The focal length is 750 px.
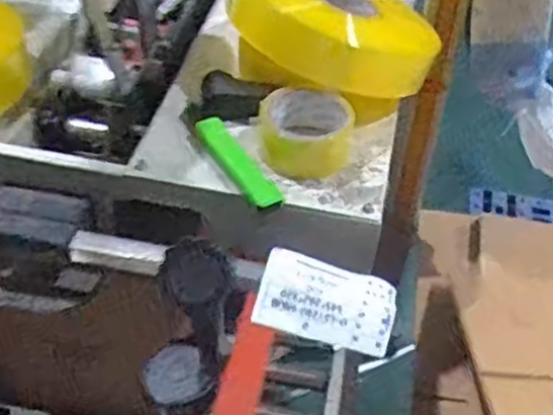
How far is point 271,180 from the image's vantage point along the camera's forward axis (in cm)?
73.9

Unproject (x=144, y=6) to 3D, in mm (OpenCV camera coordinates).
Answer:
(-153, -232, 875)

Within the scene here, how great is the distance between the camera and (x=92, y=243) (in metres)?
0.743

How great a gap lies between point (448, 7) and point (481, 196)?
1.033m

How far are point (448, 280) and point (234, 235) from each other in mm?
429

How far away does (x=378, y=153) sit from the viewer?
0.785 meters

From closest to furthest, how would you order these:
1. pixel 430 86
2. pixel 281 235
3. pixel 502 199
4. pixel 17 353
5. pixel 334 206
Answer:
pixel 334 206 < pixel 430 86 < pixel 17 353 < pixel 281 235 < pixel 502 199

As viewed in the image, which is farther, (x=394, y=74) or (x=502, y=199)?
(x=502, y=199)

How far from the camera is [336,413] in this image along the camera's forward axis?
1074 mm

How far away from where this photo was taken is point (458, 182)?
1.969 m

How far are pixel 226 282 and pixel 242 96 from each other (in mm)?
197

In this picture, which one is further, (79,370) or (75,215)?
(79,370)

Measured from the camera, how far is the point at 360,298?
0.694 m

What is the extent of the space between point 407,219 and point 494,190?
0.839m

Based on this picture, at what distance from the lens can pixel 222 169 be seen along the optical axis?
2.436 ft

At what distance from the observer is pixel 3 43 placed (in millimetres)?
795

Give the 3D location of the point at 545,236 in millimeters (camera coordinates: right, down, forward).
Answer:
(398, 43, 1096)

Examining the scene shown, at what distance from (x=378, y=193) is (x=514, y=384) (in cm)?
26.0

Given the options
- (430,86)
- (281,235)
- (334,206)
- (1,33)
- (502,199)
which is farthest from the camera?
(502,199)

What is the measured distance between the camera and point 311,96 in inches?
30.46

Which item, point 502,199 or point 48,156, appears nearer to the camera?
point 48,156

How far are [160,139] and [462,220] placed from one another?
55.1 cm

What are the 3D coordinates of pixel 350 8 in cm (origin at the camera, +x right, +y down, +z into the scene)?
(8.0, -21.6, 81.2)
